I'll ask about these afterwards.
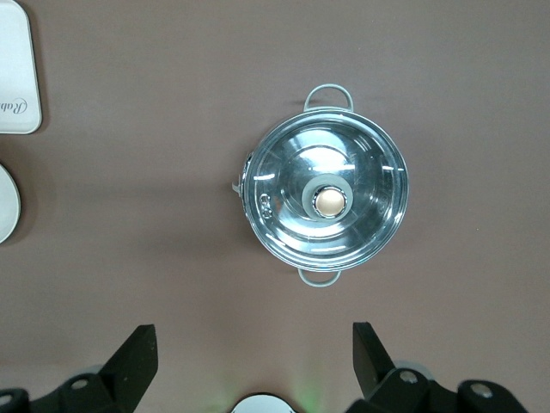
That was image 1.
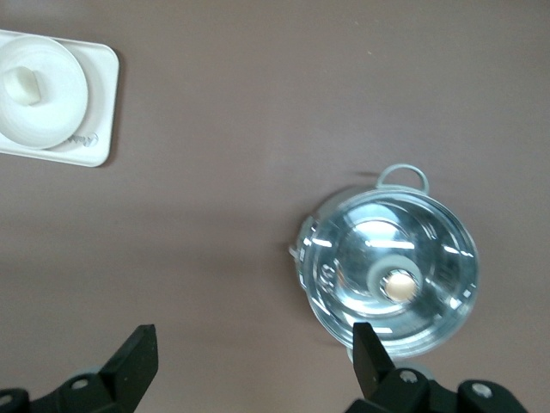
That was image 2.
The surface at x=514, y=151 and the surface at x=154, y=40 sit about 661 mm from each other.
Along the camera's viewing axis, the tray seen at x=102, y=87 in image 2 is 601 mm out.
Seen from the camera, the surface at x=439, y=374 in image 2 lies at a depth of 605 mm.
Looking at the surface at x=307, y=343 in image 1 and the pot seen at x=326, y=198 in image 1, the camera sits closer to the pot seen at x=326, y=198 in image 1.
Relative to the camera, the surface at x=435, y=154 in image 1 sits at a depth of 600 mm.
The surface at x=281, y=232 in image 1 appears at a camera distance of 529 mm.
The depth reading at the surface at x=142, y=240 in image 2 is 625 mm.
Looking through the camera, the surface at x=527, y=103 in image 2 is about 556 mm away.
